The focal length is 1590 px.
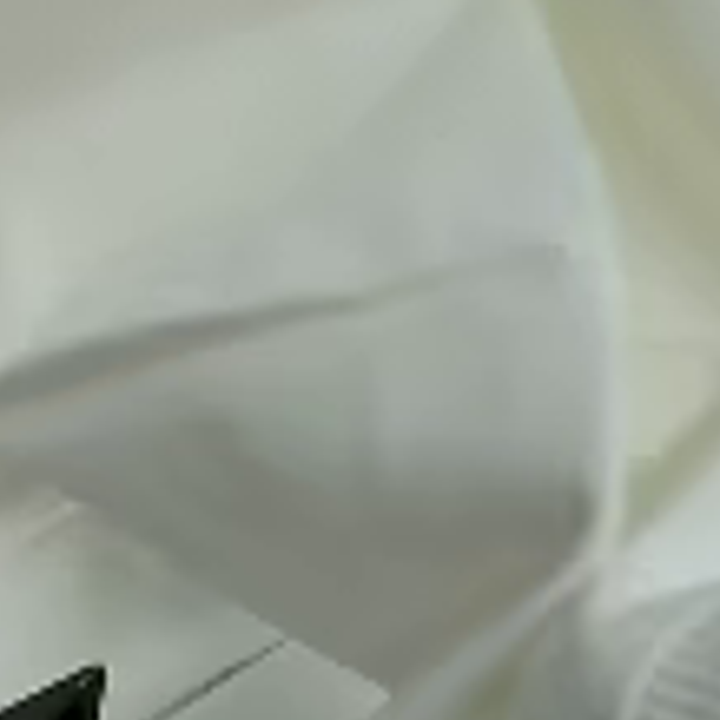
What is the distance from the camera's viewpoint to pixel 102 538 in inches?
12.06

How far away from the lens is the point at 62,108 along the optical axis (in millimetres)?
281

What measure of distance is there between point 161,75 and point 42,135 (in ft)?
0.079

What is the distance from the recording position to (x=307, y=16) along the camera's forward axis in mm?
299

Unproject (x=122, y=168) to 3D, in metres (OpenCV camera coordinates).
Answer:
(-0.043, -0.034, 0.289)

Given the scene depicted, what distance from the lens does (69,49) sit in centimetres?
27.8

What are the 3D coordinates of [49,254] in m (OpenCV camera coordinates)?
(-0.055, -0.019, 0.284)

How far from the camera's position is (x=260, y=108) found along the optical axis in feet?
0.982

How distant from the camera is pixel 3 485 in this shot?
295 millimetres

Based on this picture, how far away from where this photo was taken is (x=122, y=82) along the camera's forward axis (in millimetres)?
285

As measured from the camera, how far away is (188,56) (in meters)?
0.290

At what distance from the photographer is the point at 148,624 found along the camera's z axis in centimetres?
31.6

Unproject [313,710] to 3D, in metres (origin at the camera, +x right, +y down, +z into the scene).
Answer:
(-0.010, 0.075, 0.336)
